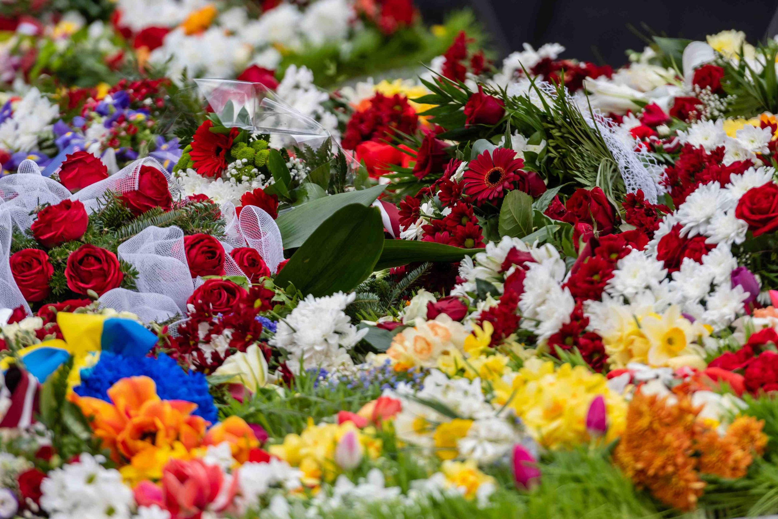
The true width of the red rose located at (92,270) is 2.4 inches.
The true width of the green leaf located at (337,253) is 2.9 inches.
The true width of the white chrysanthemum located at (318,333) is 3.4 inches.
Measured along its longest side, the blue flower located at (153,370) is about 4.8 inches.
